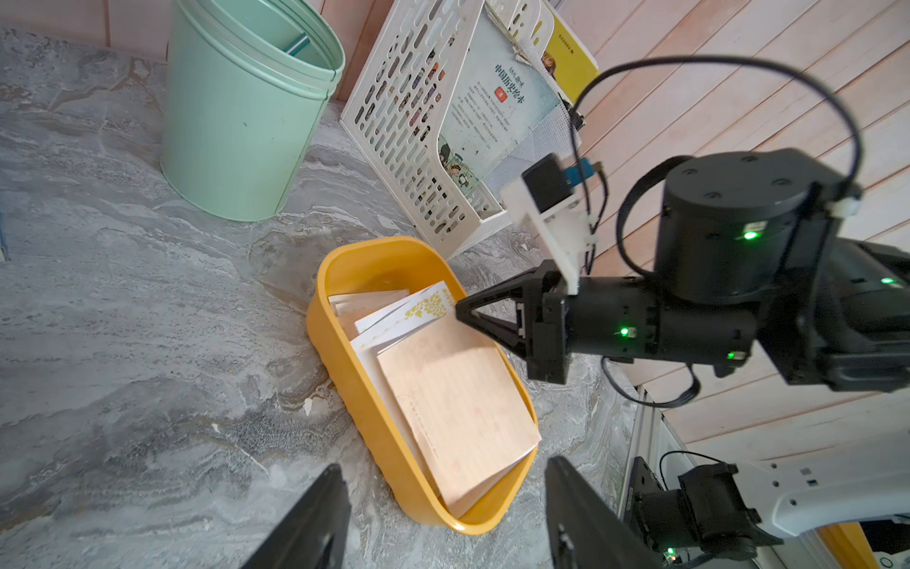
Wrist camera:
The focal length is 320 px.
- am I lined up on the yellow tub at pixel column 390, row 263 to within 4 centimeters
Reply YES or NO.
- NO.
- What's the remaining forward stroke to the yellow tub at pixel column 390, row 263? A rough figure will do. Reply in plain English.
- The yellow tub at pixel column 390, row 263 lies ahead of the gripper tips, along the gripper axis, by 24 centimeters.
- I need to center on the mint green cup at pixel column 248, row 96. Shift left or right? Reply in plain English.
- To grasp the mint green cup at pixel column 248, row 96, the jaws have to slide left.
- From the wrist camera's point of view, how high or low is the mint green cup at pixel column 248, row 96 relative to the gripper's aim? A rough figure will do. Reply in plain English.
- Measured in the wrist cam image, the mint green cup at pixel column 248, row 96's vertical distance from the end effector's aim line is 10 centimeters up.
- How far to go forward till I'm level with the mint green cup at pixel column 248, row 96? A rough figure will do. Reply in plain English.
- The approach-axis offset between the TCP and the mint green cup at pixel column 248, row 96 is 19 centimeters.
